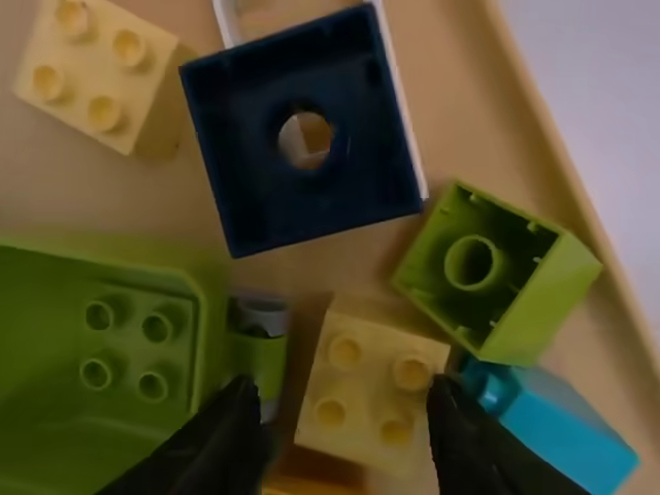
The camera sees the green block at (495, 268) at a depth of 0.089 meters.
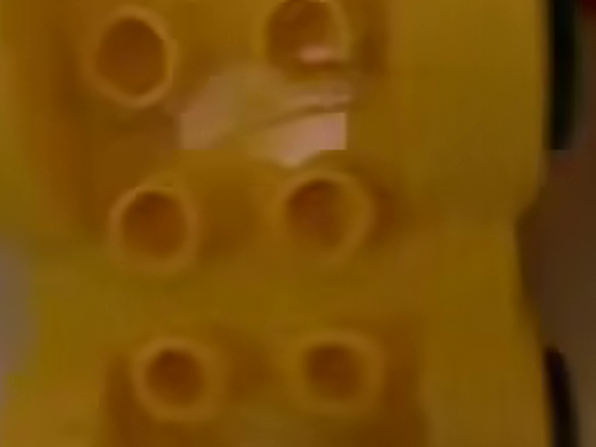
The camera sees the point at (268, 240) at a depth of 0.089 meters.
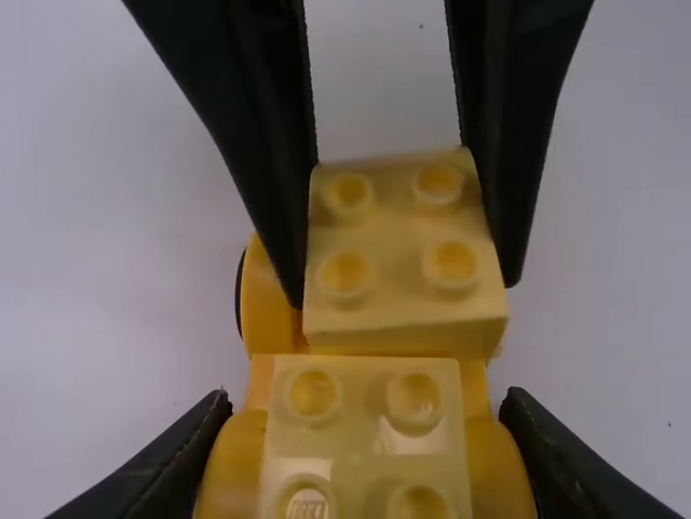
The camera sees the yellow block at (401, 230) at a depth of 0.074 meters.
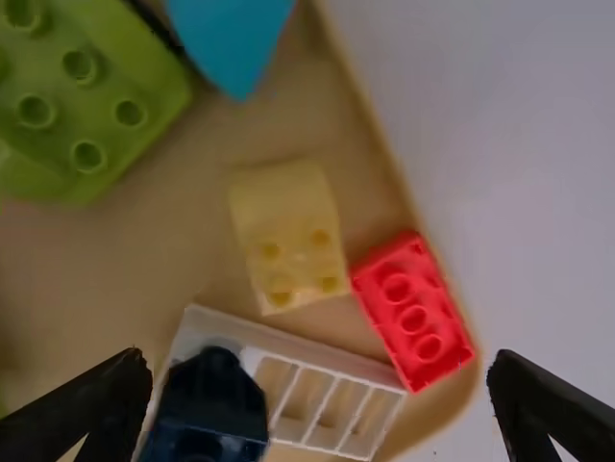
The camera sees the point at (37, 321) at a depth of 0.137 meters.
